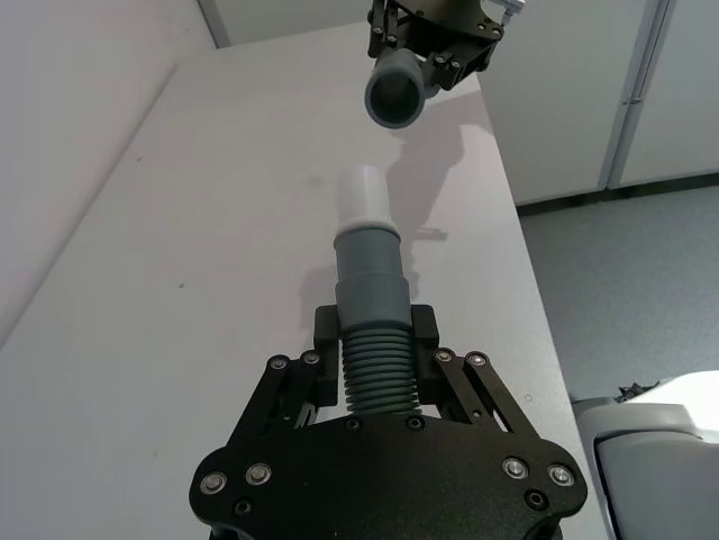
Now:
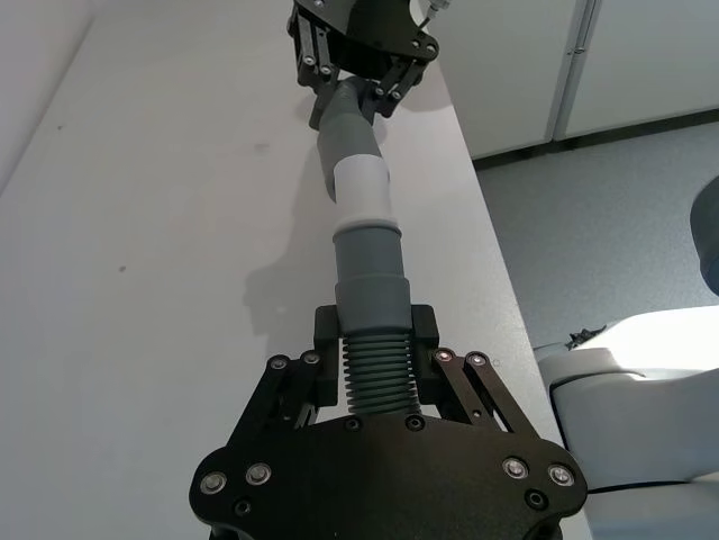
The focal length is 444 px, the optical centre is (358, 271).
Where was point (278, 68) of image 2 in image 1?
[335, 111]
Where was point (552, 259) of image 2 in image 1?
[602, 309]
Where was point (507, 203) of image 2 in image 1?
[556, 249]
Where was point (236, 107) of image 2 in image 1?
[294, 145]
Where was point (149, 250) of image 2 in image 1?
[207, 270]
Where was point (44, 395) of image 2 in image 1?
[104, 393]
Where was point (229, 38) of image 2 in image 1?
[293, 84]
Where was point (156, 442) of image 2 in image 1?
[198, 445]
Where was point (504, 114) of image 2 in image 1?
[556, 161]
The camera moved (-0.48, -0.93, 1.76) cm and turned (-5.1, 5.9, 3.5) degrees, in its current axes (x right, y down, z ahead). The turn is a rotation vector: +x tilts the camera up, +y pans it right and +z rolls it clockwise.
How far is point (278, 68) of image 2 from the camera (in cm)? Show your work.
Same point in image 1: (335, 111)
Lens distortion: small
With the camera's turn undone = (335, 111) rotated by (5.1, -5.9, -3.5) degrees = (275, 66)
Shift in x = 275 − 278 = -3 px, too small to triangulate
Estimated depth ≈ 58.1 cm
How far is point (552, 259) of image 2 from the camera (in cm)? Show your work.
Same point in image 1: (602, 309)
Lens distortion: small
With the camera's turn undone = (602, 309) rotated by (5.1, -5.9, -3.5) degrees = (546, 256)
Shift in x = 546 − 552 = -6 px, too small to triangulate
Estimated depth ≈ 123.5 cm
